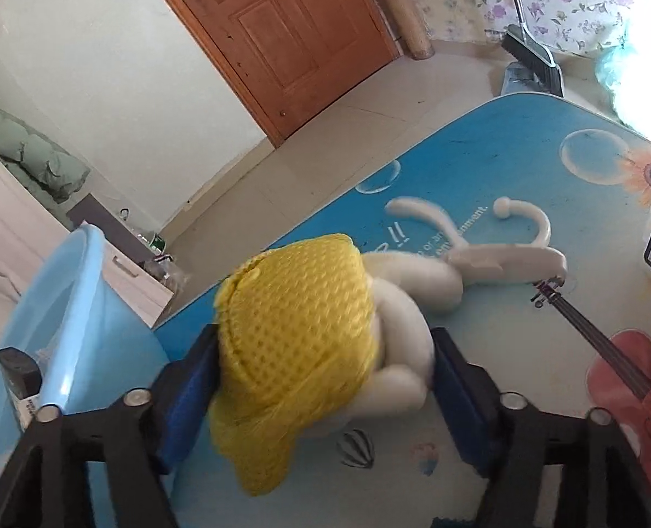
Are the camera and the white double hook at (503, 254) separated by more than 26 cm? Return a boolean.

False

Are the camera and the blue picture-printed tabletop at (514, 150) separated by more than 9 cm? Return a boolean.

True

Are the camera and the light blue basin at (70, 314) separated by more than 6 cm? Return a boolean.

True

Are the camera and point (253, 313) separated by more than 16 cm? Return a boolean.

False

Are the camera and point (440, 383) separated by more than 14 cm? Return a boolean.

False

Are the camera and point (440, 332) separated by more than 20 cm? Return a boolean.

False

